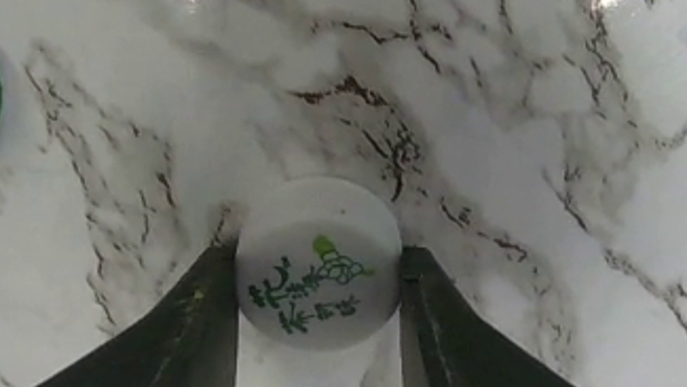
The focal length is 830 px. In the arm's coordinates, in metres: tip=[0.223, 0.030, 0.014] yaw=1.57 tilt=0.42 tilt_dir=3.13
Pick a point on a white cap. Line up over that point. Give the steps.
White cap: pixel (318, 250)
Going straight down, the gripper lands at: (320, 268)
Error right in the picture ≈ 0.000 m
Error up in the picture ≈ 0.009 m
Picture right, in the arm's axes = (cos(yaw), sin(yaw)) = (cos(1.57), sin(1.57)) = (0.001, 1.000)
Picture up, in the arm's axes = (-sin(yaw), cos(yaw)) = (-1.000, 0.001)
Move = error right × picture right + error up × picture up = 0.000 × (0.001, 1.000) + 0.009 × (-1.000, 0.001) = (-0.009, 0.000) m
New position = tip + move = (0.223, 0.030) + (-0.009, 0.000) = (0.214, 0.030) m
Length of the move = √((-0.009)² + 0.000²) = 0.009 m
Lined up already (within 0.02 m)? 0.009 < 0.02, so yes
